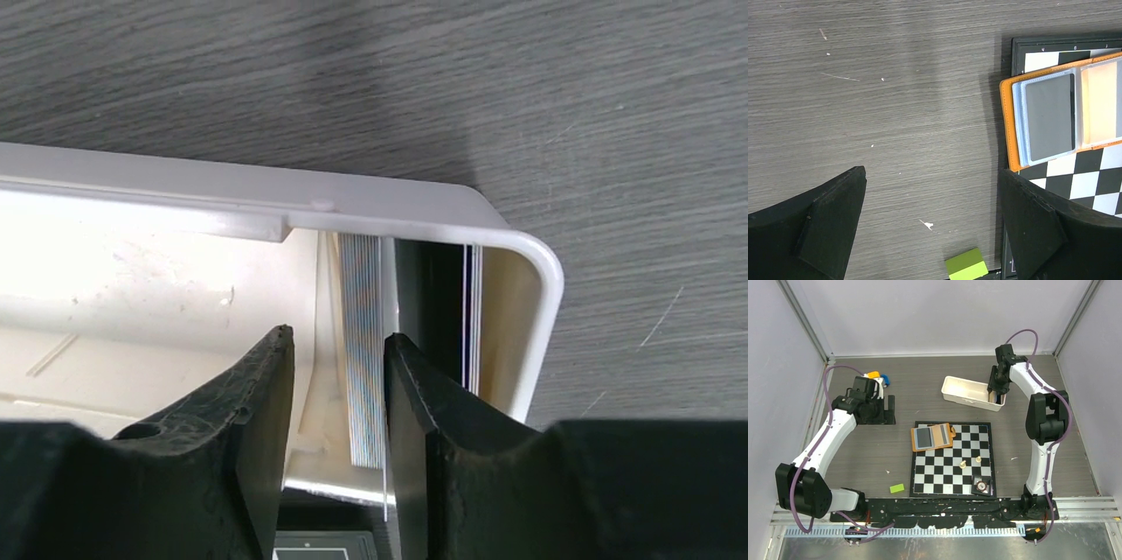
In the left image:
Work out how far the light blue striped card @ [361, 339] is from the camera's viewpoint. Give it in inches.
5.8 in
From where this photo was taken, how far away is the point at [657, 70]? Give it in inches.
6.2 in
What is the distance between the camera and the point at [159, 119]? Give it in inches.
6.9 in
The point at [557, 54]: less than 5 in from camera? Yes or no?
no
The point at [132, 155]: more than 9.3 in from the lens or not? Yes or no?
no
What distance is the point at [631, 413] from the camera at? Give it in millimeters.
216 mm
